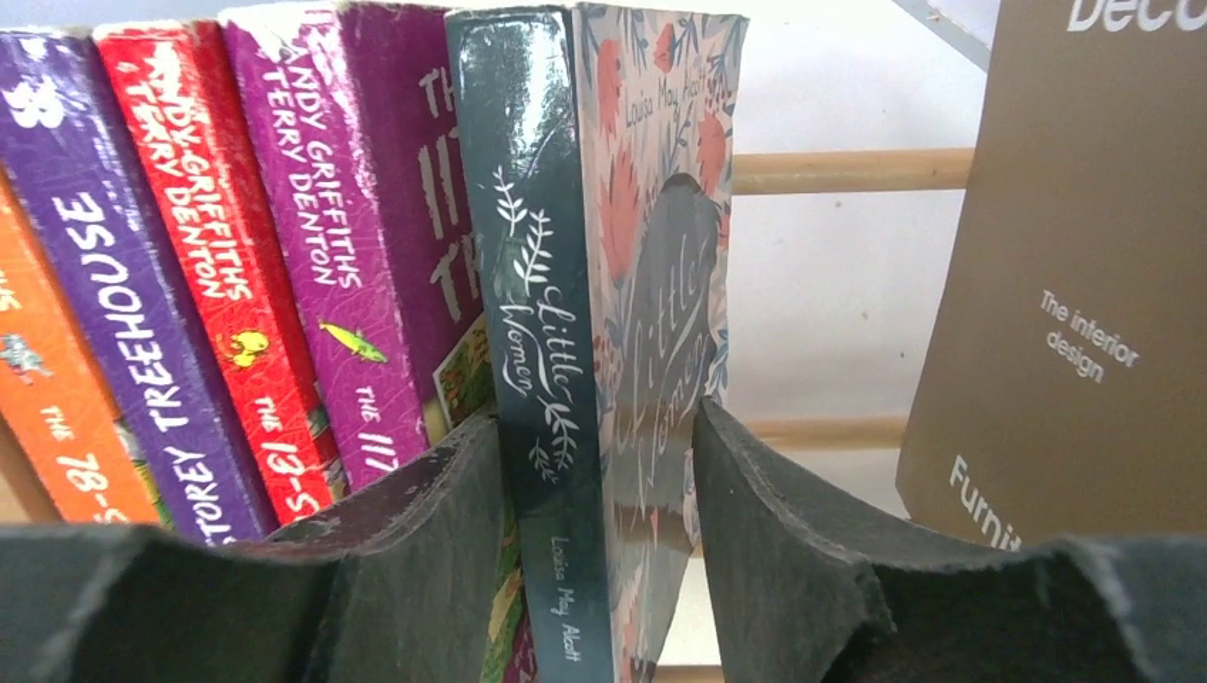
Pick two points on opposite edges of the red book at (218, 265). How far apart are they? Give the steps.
Actual size ~ 1.7 cm
Edge pixels: (186, 278), (278, 244)
Apparent size = sqrt((278 - 186)**2 + (278 - 244)**2) = 98 px
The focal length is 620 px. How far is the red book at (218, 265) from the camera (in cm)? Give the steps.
Depth = focal length * actual size / apparent size = 620 * 1.7 / 98 = 10.8 cm
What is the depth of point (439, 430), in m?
0.119
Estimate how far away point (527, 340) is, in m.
0.111
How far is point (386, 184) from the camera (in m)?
0.098
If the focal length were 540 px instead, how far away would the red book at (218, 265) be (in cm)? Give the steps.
Depth = focal length * actual size / apparent size = 540 * 1.7 / 98 = 9.4 cm
